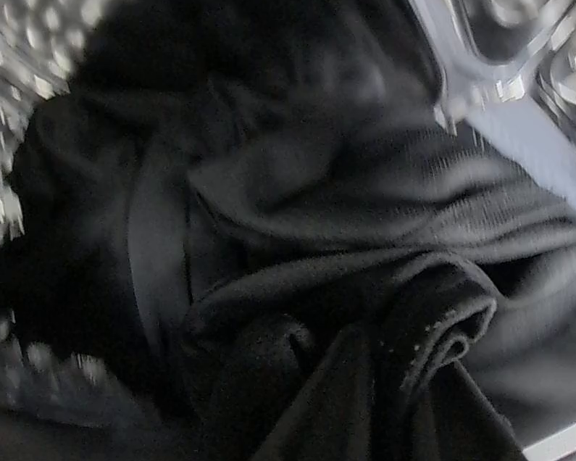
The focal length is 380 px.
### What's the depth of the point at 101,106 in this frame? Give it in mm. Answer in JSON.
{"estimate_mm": 220}

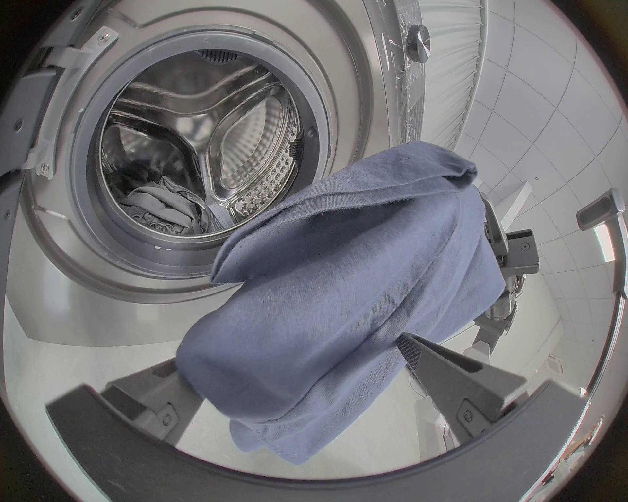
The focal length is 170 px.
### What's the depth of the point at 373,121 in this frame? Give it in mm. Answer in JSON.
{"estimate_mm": 214}

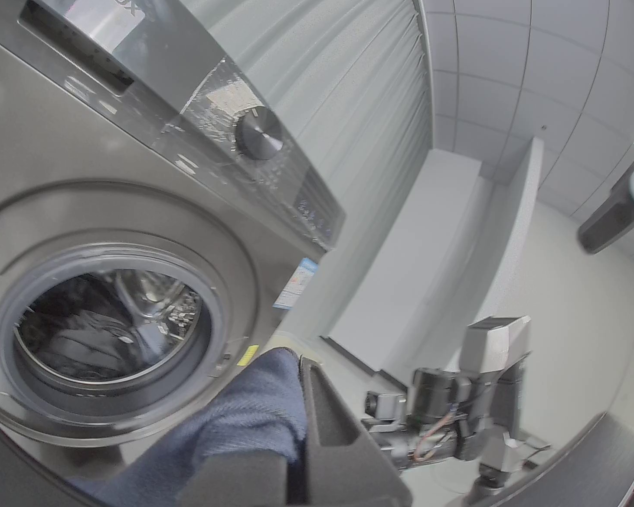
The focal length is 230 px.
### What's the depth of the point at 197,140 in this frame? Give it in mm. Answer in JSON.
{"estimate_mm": 181}

